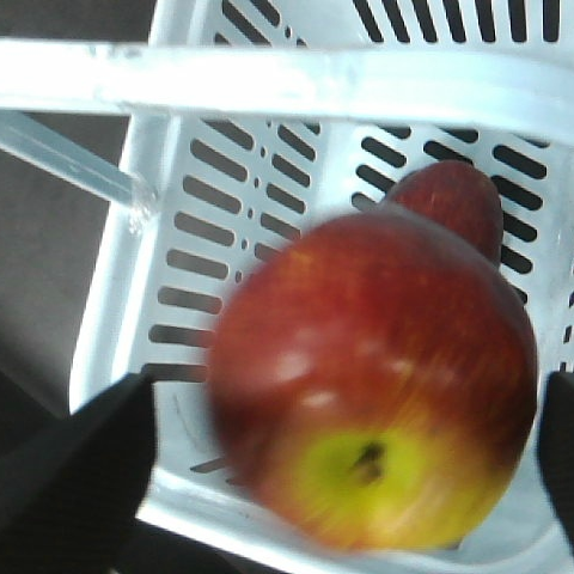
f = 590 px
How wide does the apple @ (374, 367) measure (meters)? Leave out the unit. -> 0.067
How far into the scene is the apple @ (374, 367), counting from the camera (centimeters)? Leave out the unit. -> 10.4
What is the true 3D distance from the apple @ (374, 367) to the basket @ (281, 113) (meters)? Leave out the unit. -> 0.051
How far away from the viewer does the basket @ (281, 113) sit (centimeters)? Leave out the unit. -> 11.4
